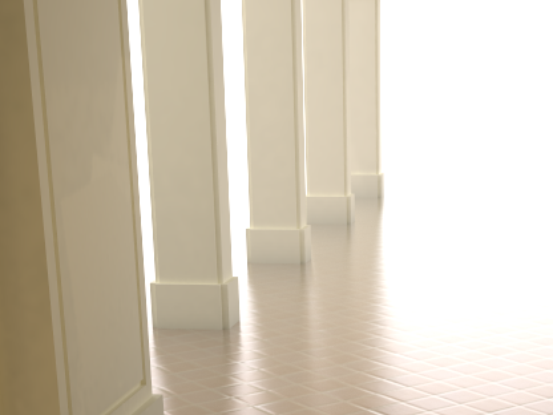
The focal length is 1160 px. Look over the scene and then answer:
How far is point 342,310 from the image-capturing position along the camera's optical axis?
38.5 ft

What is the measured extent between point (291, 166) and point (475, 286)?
2966 millimetres

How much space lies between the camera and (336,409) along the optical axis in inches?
324

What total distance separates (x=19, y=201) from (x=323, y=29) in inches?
510

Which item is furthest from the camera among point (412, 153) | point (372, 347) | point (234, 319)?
point (412, 153)

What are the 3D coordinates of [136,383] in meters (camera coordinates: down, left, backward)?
(1.03, 0.83, -6.86)

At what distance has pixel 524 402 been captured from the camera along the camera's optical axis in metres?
8.25

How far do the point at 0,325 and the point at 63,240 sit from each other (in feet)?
1.68

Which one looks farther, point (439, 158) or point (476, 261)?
point (439, 158)

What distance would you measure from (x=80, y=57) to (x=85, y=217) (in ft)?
2.59

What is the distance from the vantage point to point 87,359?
6117 millimetres

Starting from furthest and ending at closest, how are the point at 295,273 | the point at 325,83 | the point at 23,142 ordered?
the point at 325,83 > the point at 295,273 > the point at 23,142

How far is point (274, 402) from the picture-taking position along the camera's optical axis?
27.7 ft

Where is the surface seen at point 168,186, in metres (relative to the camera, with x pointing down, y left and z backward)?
(-0.17, 0.98, -10.95)

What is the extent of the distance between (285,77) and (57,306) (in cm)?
903

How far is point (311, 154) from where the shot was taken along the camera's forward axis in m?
18.4

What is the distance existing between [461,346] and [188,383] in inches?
99.2

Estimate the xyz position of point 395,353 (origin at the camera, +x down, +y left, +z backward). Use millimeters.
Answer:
(1227, -1010, -9857)

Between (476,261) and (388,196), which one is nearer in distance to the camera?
(476,261)

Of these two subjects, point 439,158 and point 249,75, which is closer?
point 249,75

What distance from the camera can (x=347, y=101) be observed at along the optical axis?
18.4 m

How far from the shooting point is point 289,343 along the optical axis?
1031 cm

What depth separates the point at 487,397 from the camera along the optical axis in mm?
8421
